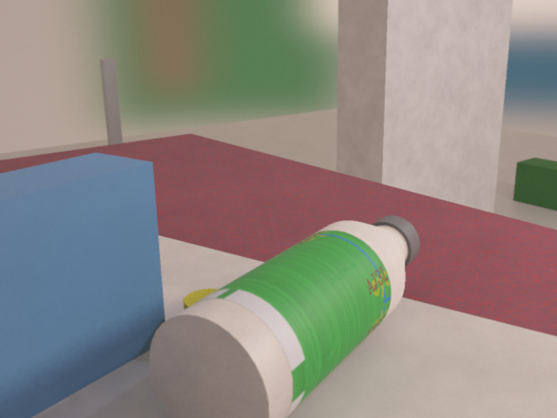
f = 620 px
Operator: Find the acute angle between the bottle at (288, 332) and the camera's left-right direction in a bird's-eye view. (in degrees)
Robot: Roughly 57 deg.
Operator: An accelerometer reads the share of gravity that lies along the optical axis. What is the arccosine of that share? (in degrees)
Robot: Roughly 73 deg.
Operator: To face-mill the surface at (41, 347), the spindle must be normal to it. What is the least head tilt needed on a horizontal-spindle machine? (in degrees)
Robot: Roughly 0 deg.
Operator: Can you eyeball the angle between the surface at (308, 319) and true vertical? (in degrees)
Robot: Roughly 38 deg.
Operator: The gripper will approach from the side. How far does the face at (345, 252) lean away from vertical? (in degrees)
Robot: Roughly 64 deg.
